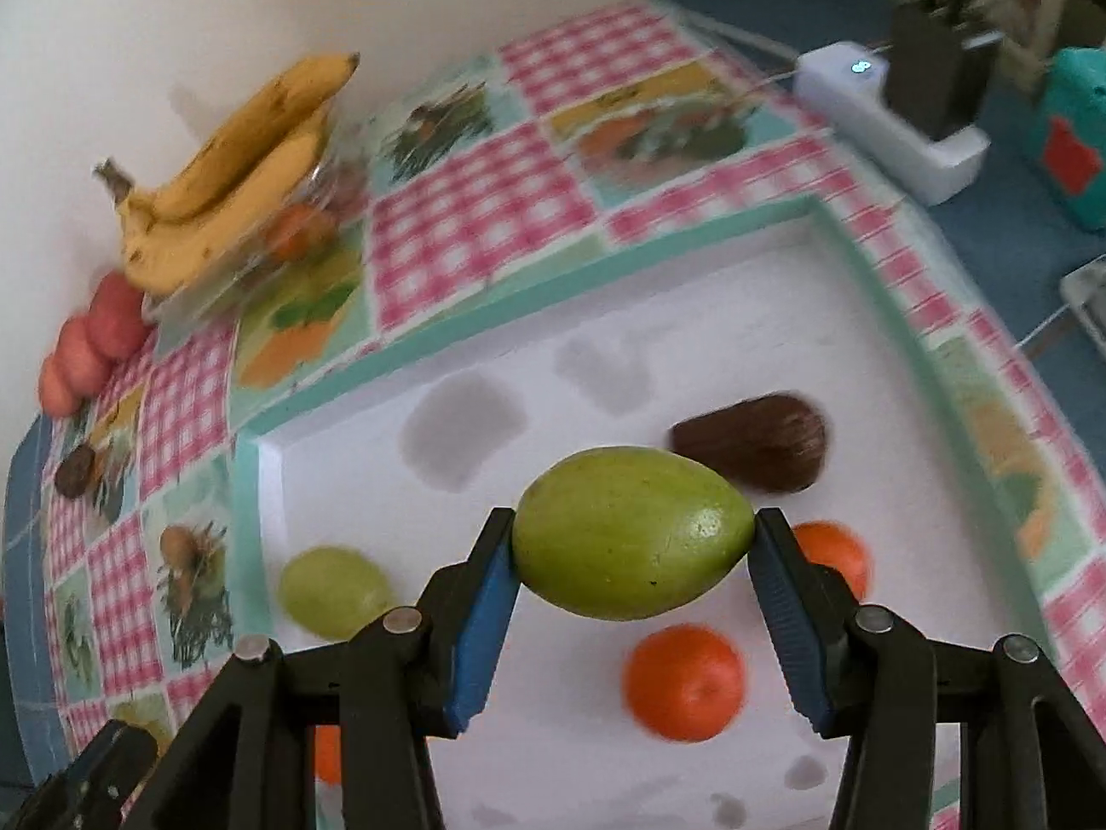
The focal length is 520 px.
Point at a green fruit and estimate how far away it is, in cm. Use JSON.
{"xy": [622, 533], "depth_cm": 9.7}
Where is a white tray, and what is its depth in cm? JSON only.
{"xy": [560, 802], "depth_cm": 14.8}
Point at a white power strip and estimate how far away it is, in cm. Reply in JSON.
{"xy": [839, 79], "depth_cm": 23.7}
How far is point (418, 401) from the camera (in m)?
0.223
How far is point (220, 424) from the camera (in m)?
0.245
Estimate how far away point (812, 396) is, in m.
0.194
